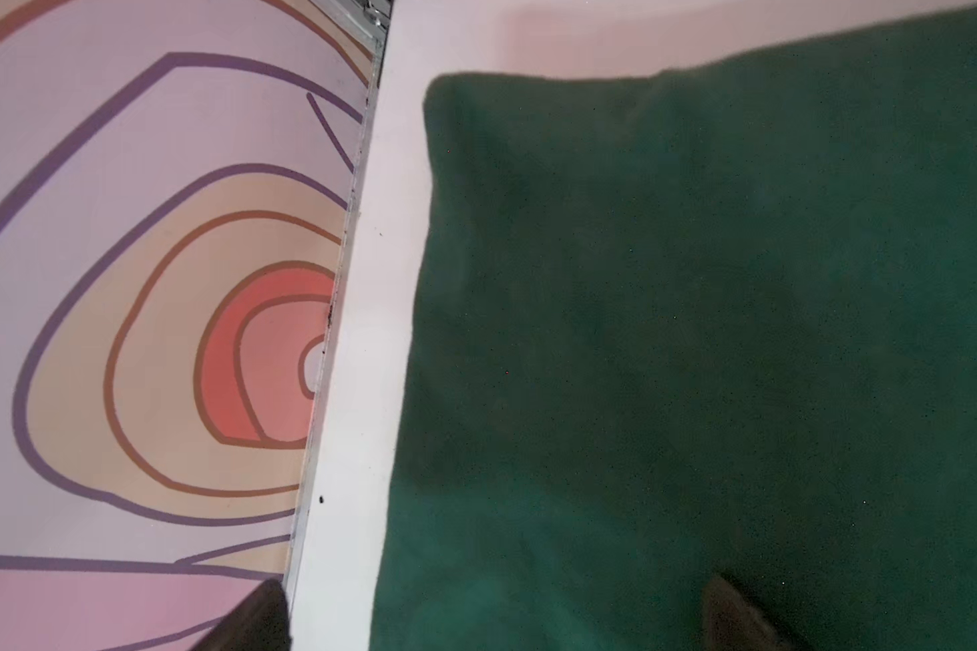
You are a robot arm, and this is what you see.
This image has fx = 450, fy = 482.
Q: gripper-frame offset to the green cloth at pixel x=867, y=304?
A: Right: 0.072 m, then up: 0.058 m, then forward: 0.016 m.
